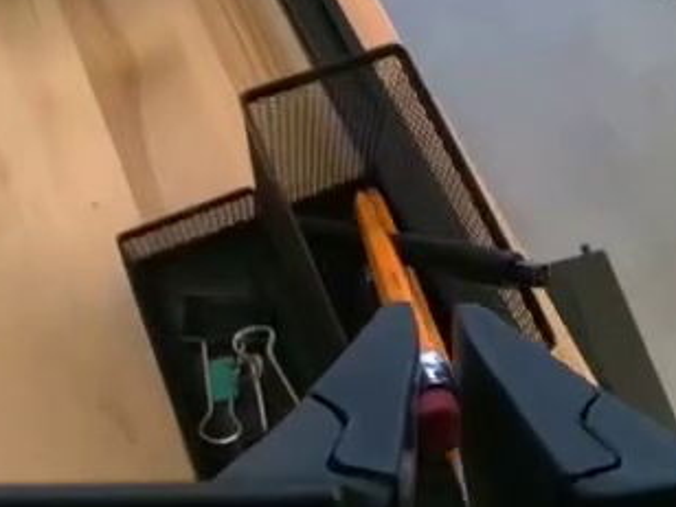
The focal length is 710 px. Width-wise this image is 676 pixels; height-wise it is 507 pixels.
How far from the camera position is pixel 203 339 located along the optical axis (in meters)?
0.276

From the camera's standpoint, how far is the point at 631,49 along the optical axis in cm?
138.8

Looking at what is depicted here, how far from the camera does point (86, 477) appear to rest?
0.868ft

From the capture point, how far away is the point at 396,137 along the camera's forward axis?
232mm

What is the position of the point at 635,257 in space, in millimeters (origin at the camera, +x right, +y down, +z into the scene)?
(527, 7, 1237)

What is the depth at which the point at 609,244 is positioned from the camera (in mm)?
1244

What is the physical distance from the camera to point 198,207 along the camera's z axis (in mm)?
282

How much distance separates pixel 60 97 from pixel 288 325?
0.480 ft

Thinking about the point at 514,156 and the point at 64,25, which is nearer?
the point at 64,25

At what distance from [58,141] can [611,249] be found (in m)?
1.112

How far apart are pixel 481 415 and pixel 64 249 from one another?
24.6cm

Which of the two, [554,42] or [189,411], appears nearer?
[189,411]

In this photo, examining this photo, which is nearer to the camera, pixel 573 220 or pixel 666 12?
pixel 573 220

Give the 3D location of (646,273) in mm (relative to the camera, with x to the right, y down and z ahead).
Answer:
(542, 34, 1229)

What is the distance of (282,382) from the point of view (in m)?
0.274

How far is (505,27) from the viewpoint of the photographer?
1384 millimetres

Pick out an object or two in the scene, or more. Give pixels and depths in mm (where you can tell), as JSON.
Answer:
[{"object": "mesh cup", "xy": [369, 139]}, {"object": "pencil", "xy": [393, 282]}, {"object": "black pen", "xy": [437, 255], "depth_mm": 192}]

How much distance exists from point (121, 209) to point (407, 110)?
138 millimetres
